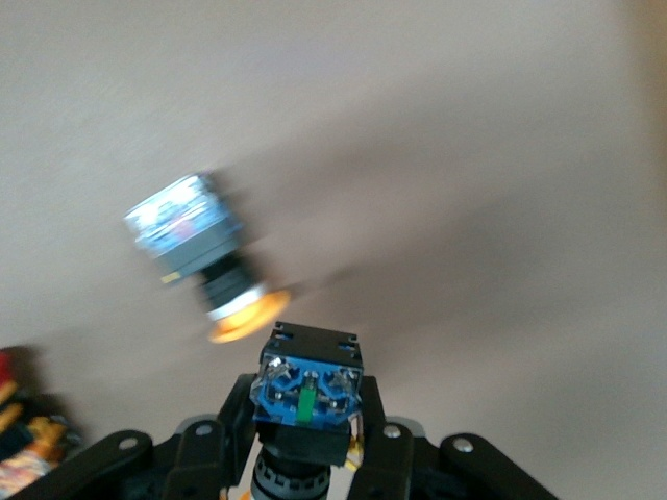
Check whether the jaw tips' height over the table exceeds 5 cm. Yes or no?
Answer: Yes
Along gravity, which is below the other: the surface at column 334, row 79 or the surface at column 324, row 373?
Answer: The surface at column 334, row 79
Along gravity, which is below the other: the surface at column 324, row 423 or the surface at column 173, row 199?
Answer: The surface at column 173, row 199
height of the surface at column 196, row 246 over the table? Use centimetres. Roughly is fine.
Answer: Roughly 2 cm
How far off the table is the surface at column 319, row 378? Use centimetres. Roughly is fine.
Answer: Roughly 10 cm
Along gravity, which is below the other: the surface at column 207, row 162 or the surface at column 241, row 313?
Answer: The surface at column 207, row 162
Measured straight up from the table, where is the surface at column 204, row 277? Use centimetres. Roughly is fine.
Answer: Roughly 2 cm
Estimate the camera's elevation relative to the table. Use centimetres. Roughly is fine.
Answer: Roughly 21 cm
